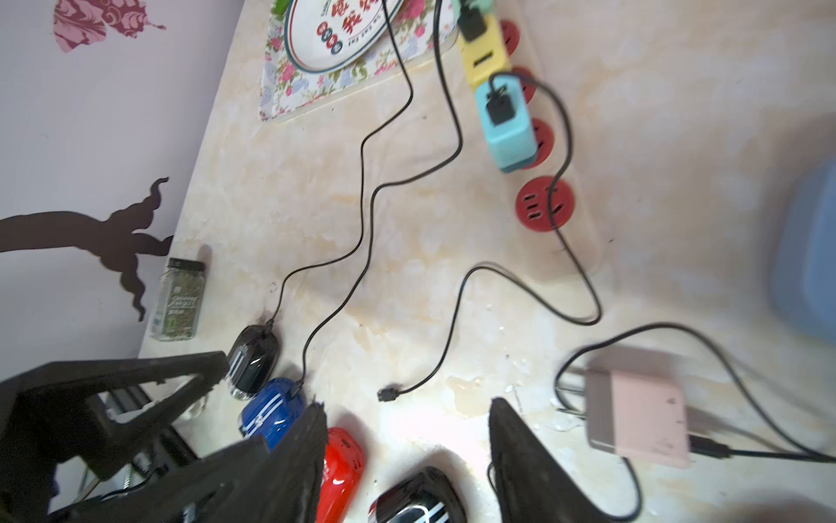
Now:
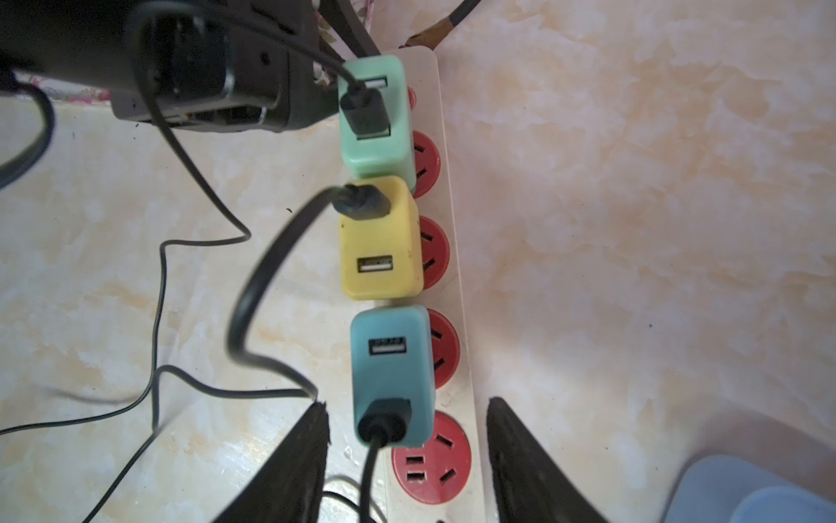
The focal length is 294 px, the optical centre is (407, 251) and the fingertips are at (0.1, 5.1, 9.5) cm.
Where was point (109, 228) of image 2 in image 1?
[327, 167]
